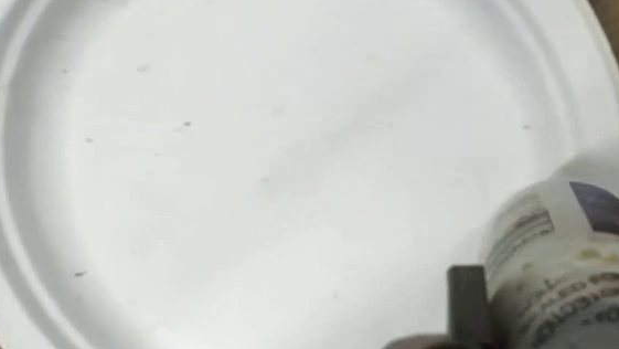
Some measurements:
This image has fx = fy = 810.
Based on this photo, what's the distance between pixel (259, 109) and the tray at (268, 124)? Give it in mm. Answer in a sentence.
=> They're about 5 mm apart.
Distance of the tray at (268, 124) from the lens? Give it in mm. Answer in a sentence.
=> I'd say 266 mm.
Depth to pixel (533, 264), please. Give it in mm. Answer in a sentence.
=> I'd estimate 155 mm.
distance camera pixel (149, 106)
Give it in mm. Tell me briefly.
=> Roughly 271 mm.
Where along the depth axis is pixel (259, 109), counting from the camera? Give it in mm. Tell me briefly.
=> Approximately 265 mm.
